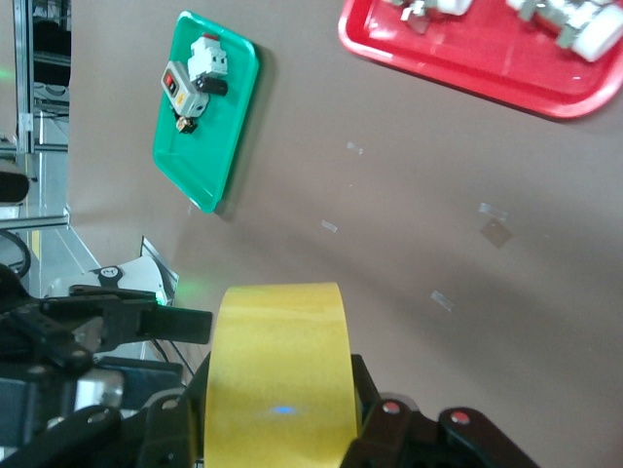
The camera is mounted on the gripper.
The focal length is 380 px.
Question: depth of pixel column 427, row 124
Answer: Roughly 47.4 cm from the viewpoint.

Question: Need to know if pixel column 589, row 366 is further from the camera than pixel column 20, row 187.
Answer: Yes

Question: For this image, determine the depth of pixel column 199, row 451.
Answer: About 12.2 cm from the camera.

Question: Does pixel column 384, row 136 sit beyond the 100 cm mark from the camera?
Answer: No

